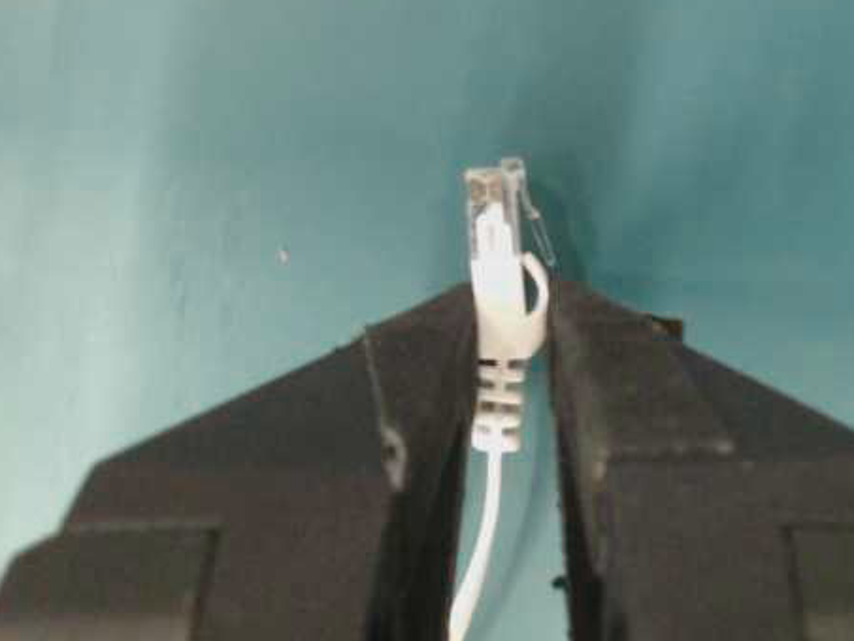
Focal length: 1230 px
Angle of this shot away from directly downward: 10 deg
